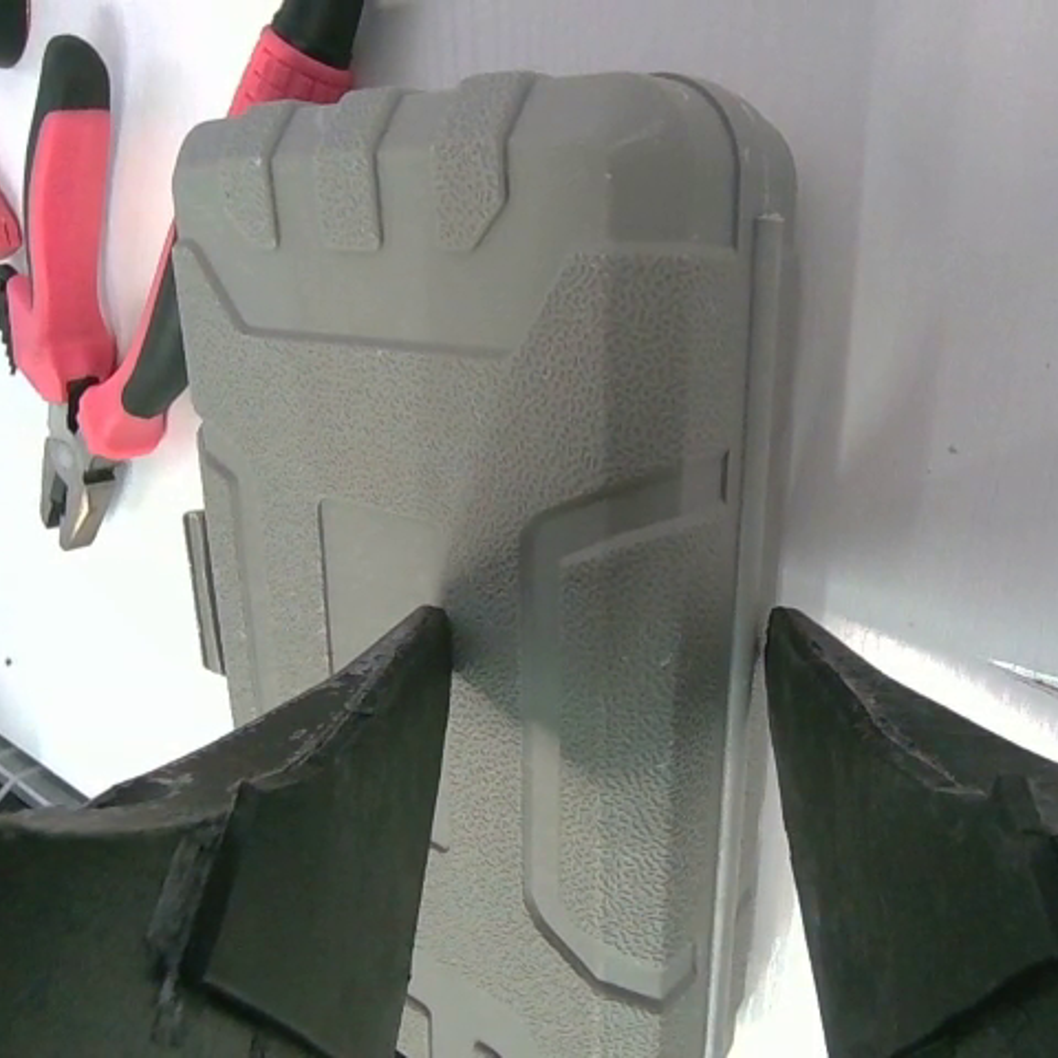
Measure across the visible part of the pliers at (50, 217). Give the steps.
Actual size ≈ 15.0 cm
Edges: (47, 49), (58, 530)
Size in the image = √((58 − 47)² + (530 − 49)²) = 481 px
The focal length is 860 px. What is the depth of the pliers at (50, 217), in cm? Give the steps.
Distance = focal length × actual size ÷ size in the image = 860 × 15.0 ÷ 481 = 26.8 cm
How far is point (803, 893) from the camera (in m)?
0.121
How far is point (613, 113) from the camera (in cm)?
10.2
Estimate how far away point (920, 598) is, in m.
0.146
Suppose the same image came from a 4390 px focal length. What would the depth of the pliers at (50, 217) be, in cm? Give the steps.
Distance = focal length × actual size ÷ size in the image = 4390 × 15.0 ÷ 481 = 136.9 cm
